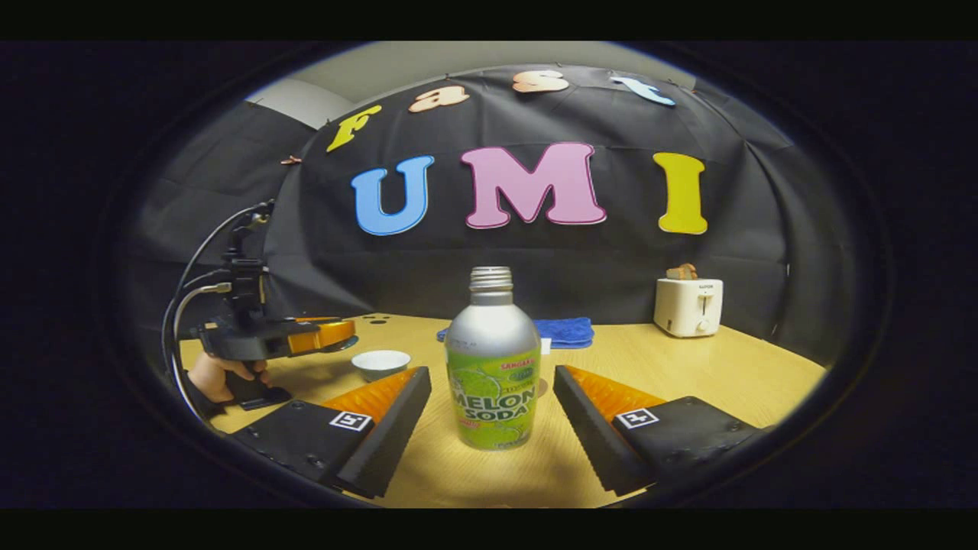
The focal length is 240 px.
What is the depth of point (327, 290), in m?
0.66
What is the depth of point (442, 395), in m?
0.27
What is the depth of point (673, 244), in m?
0.48
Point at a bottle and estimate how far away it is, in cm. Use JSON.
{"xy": [492, 373], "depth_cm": 12.8}
